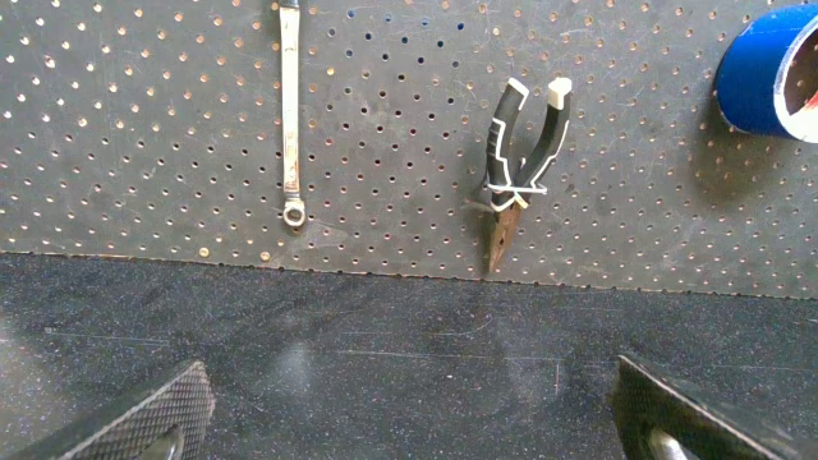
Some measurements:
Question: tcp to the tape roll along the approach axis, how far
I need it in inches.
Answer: 10

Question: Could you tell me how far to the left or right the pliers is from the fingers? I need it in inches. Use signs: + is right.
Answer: 3

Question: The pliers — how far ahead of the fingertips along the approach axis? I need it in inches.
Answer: 10

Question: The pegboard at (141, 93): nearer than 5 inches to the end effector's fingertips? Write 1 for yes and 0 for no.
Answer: 0

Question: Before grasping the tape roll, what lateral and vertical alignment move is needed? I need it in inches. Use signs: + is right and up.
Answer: 9, 2

